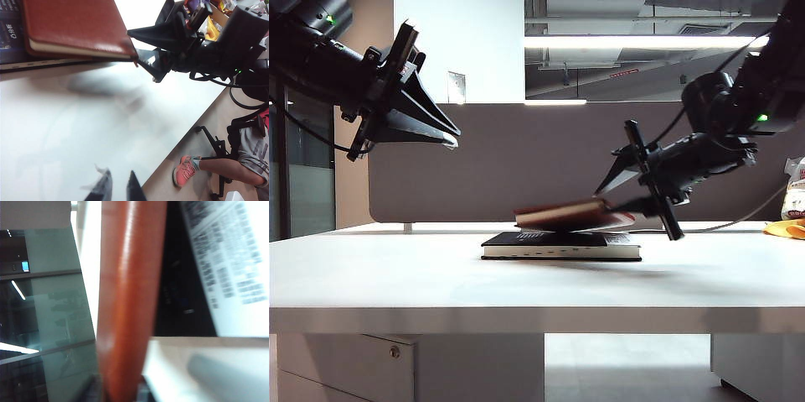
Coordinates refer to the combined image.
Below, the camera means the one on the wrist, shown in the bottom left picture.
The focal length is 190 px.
Measured left/right from the fingertips, the blurred red cover seen at (130, 297) sits 0.5 centimeters to the right.
Relative to where the jaws point in the wrist view, the blurred red cover seen at (130, 297) is 3.3 centimeters up.
In camera coordinates, the blurred red cover seen at (130, 297) has a depth of 9.6 centimeters.
